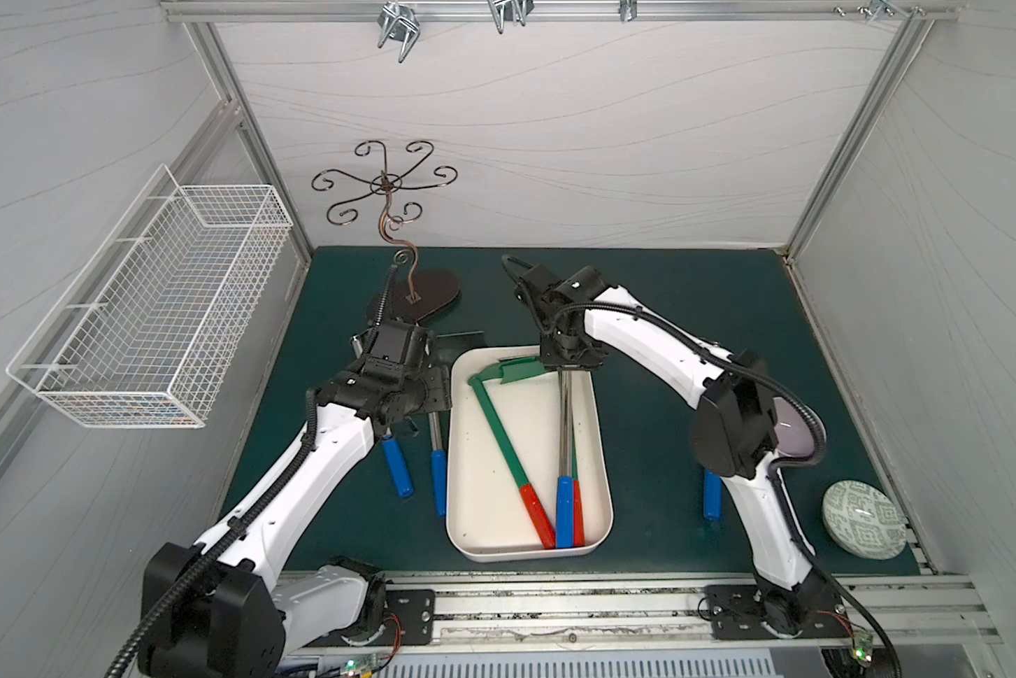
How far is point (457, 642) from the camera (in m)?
0.740
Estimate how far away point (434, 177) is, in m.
0.903
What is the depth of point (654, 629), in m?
0.745
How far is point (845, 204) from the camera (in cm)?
109.2
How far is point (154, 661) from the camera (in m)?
0.411
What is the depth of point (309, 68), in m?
0.916
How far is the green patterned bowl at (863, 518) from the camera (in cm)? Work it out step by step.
Endpoints: (845, 547), (881, 489)
Actual size ≈ 11.0 cm
Size in pixels = √((881 - 845)² + (547 - 489)²) = 68 px
Focal length ≈ 510 px
Distance from the camera = focal length · actual size / size in pixels = 510 · 11.0 / 68 = 82.5 cm
